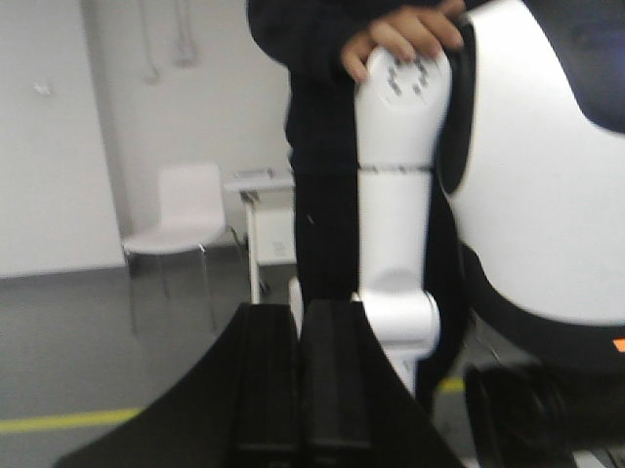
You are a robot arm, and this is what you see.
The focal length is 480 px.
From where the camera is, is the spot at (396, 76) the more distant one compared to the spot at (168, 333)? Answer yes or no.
no
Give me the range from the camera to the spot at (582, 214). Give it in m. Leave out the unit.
0.450
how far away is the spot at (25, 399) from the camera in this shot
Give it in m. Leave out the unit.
1.965
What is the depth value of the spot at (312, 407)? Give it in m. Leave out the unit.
0.083
